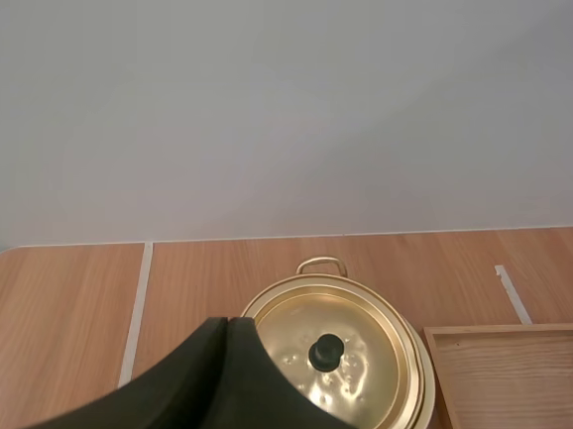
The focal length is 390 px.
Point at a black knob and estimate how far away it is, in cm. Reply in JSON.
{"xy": [326, 351], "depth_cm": 31.5}
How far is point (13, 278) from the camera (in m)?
0.49
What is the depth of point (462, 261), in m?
0.49
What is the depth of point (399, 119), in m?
0.38
